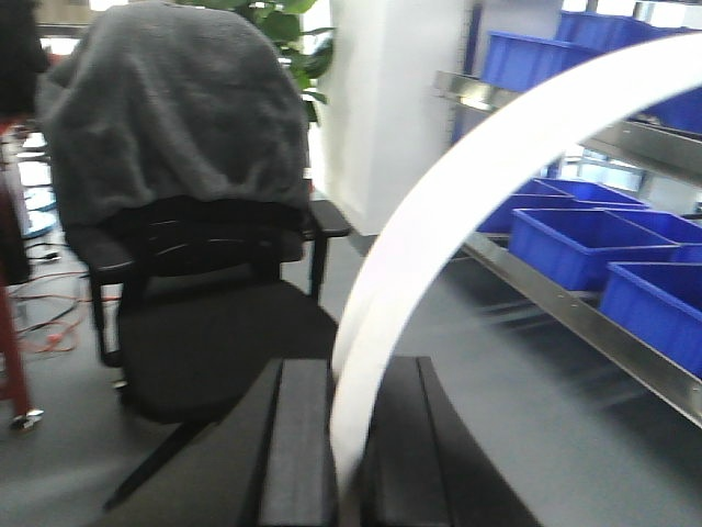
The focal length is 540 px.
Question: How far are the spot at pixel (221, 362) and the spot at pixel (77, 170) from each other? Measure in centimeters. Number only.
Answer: 54.1

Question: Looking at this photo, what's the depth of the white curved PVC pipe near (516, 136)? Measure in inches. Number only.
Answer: 3.2

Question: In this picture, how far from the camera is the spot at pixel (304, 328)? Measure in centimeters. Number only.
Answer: 132.3

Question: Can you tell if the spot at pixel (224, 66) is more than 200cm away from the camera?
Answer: No.

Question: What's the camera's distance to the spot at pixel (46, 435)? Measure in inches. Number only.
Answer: 58.7

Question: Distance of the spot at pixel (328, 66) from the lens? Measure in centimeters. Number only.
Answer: 258.3

